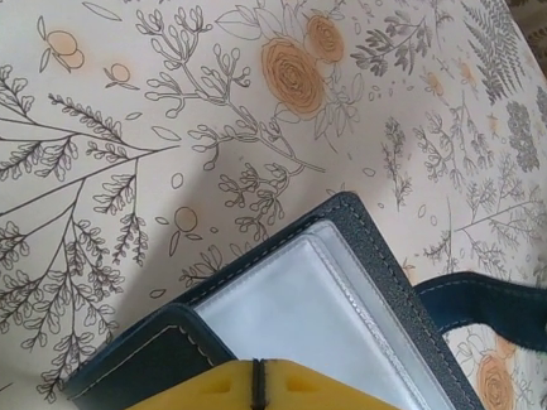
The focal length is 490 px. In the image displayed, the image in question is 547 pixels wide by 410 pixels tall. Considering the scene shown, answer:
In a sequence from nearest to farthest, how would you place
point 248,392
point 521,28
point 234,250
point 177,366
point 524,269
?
point 248,392
point 177,366
point 234,250
point 524,269
point 521,28

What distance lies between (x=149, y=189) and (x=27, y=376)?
0.067 meters

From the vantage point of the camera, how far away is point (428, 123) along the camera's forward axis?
30.7cm

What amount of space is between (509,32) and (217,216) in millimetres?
405

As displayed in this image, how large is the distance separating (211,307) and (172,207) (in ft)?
0.152

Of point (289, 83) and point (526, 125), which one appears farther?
point (526, 125)

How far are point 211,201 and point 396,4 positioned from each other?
21.7 cm

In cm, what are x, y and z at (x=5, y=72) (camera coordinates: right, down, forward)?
(-7.9, -3.9, 13.9)

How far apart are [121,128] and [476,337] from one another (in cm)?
22.2

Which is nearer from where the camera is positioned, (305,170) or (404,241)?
(305,170)

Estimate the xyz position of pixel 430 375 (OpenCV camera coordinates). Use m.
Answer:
(0.048, 0.052, 0.152)

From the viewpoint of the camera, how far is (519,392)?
29.3 centimetres

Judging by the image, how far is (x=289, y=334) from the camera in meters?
0.138

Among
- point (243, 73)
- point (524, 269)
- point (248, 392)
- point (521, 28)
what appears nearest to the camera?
point (248, 392)

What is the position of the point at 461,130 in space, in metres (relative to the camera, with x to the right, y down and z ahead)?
(0.125, -0.050, 0.335)

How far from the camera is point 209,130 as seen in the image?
0.611ft

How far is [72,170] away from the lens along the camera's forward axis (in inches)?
5.73

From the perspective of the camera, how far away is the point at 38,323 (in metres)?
0.128

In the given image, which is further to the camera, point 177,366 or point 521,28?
point 521,28

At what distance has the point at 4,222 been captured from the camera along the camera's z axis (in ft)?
0.422

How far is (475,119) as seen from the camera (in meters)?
0.356

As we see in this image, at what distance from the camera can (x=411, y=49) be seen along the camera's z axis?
31.9cm

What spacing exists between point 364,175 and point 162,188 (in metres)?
0.115
